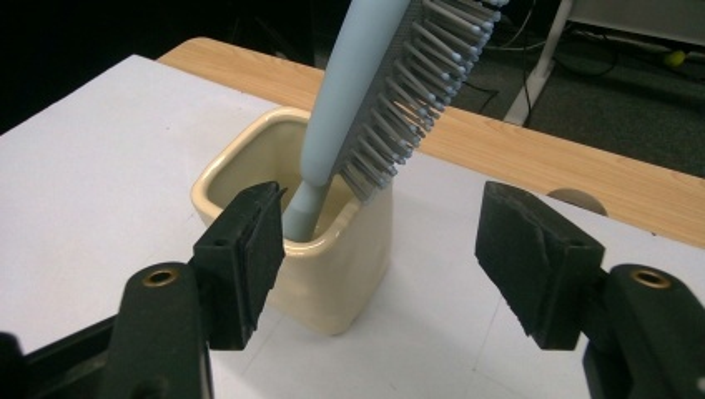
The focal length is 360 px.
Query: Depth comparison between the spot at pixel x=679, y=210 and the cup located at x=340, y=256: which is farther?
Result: the spot at pixel x=679, y=210
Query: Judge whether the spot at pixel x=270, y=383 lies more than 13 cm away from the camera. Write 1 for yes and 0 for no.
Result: 1
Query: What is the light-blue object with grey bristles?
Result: It is a hairbrush.
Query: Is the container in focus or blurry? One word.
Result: Focused
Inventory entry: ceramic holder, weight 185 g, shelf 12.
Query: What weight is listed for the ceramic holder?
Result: The listed weight is 185 g.
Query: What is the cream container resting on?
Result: It is resting on a white surface on top of a wooden table.
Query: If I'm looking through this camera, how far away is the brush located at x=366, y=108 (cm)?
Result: 11.9 cm
